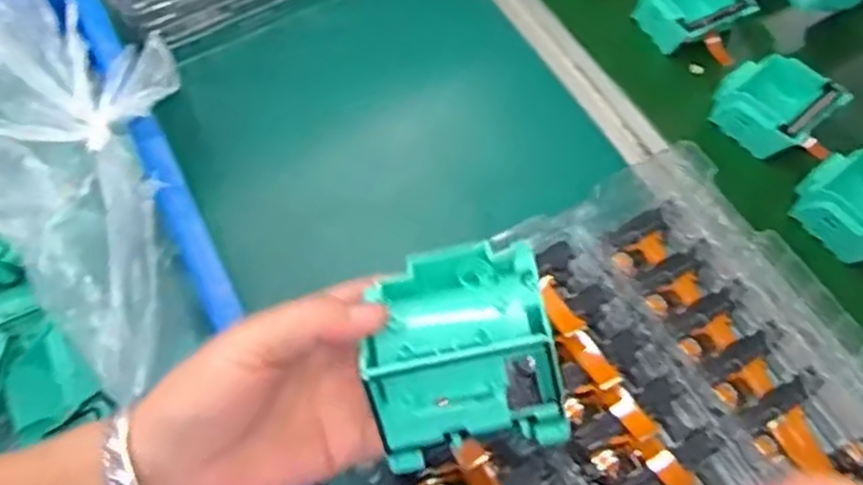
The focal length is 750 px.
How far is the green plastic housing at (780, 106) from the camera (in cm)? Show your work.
Edge pixels: (808, 66), (739, 144)
True span ≈ 8.2 cm
Span in the image = √((808 − 739)² + (144 − 66)²) = 104 px
Distance = focal length × true span ÷ span in the image = 750 × 8.2 ÷ 104 = 59.1 cm
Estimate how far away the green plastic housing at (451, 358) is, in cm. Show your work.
Edge pixels: (438, 250), (475, 436)
True span ≈ 7.6 cm
Span in the image = √((475 − 438)² + (436 − 250)²) = 190 px
Distance = focal length × true span ÷ span in the image = 750 × 7.6 ÷ 190 = 30.0 cm
